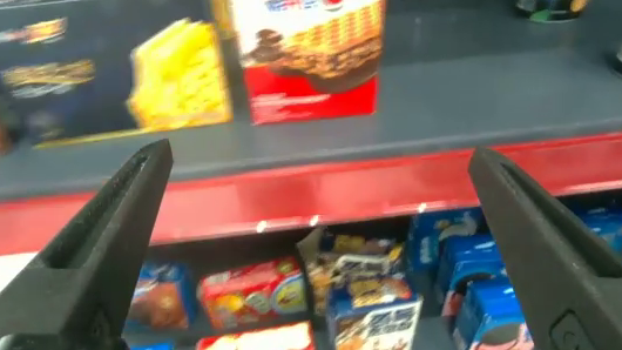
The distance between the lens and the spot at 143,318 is 0.607 meters.
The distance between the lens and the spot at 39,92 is 0.272 meters.
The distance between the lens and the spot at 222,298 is 0.588 meters.
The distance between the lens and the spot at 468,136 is 0.287 meters.
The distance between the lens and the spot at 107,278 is 0.076 meters.
